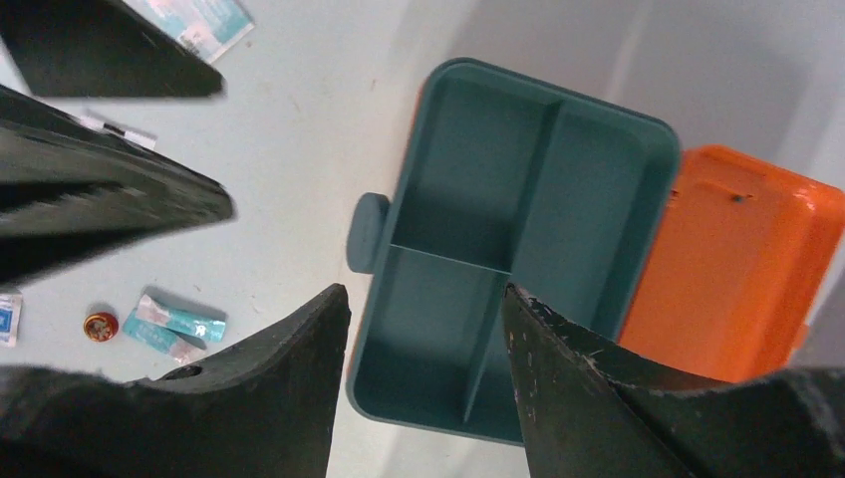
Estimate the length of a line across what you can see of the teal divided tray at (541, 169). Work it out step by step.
Actual size: about 21.6 cm
Opposite edges: (431, 428), (554, 86)
Size in pixels = sqrt((554 - 431)^2 + (428 - 86)^2) = 363 px
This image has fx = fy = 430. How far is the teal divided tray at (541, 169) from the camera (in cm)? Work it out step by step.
Depth = focal length * actual size / size in pixels = 430 * 21.6 / 363 = 25.6 cm
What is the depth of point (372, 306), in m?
0.25
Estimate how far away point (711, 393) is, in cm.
4.3
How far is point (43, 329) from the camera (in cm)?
37.8
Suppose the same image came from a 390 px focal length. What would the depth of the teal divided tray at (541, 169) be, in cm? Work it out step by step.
Depth = focal length * actual size / size in pixels = 390 * 21.6 / 363 = 23.2 cm
